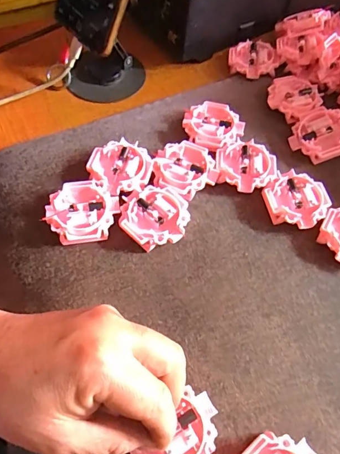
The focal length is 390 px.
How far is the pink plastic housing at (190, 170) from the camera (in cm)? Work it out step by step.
Edge pixels: (155, 154), (215, 183)
True size ~ 5.7 cm
Size in the image = sqrt((215 - 155)**2 + (183 - 154)**2) = 67 px
Depth = focal length * true size / size in the image = 390 * 5.7 / 67 = 33.2 cm
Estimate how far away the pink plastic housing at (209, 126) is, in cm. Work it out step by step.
Edge pixels: (182, 126), (244, 126)
True size ~ 5.9 cm
Size in the image = 244 - 182 = 62 px
Depth = focal length * true size / size in the image = 390 * 5.9 / 62 = 37.1 cm
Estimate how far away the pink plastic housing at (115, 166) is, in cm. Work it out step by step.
Edge pixels: (85, 166), (152, 166)
True size ~ 5.7 cm
Size in the image = 152 - 85 = 67 px
Depth = focal length * true size / size in the image = 390 * 5.7 / 67 = 33.2 cm
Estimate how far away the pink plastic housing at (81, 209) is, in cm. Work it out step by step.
Edge pixels: (45, 210), (120, 210)
True size ~ 6.0 cm
Size in the image = 120 - 45 = 75 px
Depth = focal length * true size / size in the image = 390 * 6.0 / 75 = 31.2 cm
